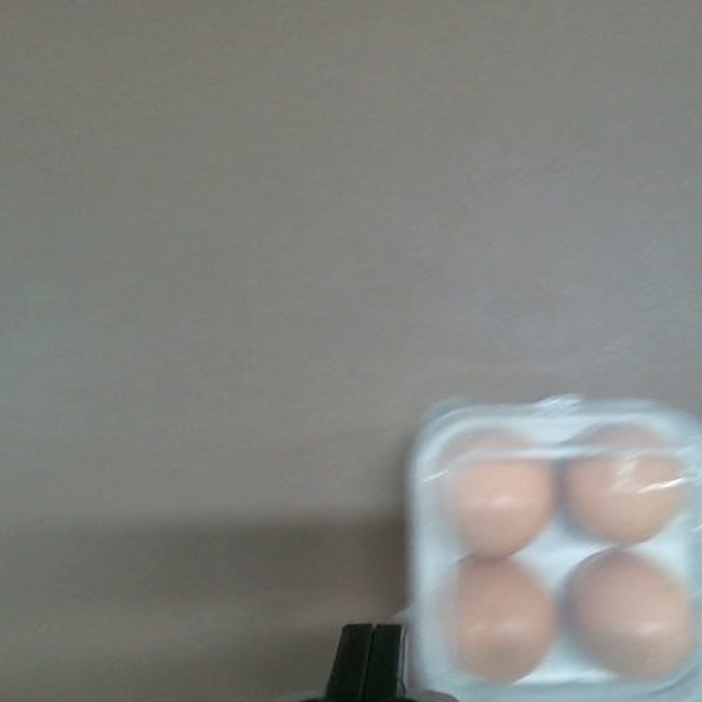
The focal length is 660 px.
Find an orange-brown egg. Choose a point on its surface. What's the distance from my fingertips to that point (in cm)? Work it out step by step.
Where the fingertips would meet: at (374, 662), depth ≈ 16.4 cm
Orange-brown egg: at (502, 626), depth ≈ 20.5 cm
Ahead = object depth - fingertip depth = 20.5 - 16.4 = 4.1 cm
Right of the fingertips ≈ 3.8 cm
Down from the fingertips ≈ 0.4 cm
Distance = √(ahead² + right² + down²) = √(4.1² + 3.8² + 0.4²) = 5.6 cm
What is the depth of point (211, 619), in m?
0.264
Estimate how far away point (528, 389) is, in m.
0.261
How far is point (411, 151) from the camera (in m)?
0.264
